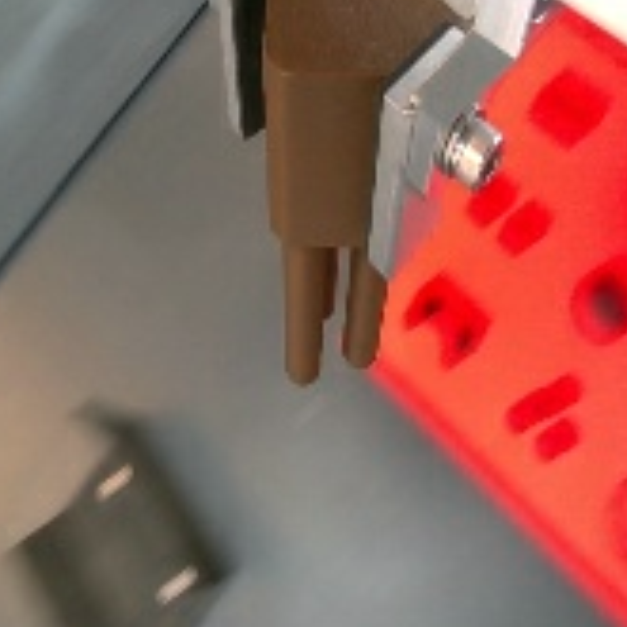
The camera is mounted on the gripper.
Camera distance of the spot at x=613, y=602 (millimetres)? Looks like 346 millimeters.
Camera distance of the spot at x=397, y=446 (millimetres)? Looks like 424 millimeters.
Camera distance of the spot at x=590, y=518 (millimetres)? Looks like 349 millimeters.
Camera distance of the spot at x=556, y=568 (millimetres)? Looks like 392 millimeters.
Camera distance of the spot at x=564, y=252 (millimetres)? Looks like 378 millimeters.
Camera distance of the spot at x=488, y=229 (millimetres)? Looks like 388 millimeters.
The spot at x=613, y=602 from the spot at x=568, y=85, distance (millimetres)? It comes to 249 millimeters.
